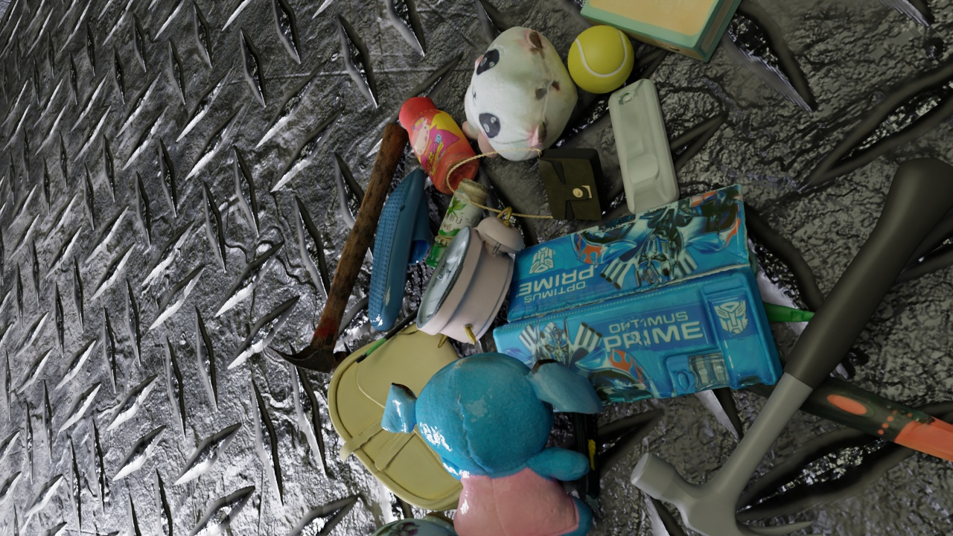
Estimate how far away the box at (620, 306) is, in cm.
59.9
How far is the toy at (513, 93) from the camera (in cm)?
74.1
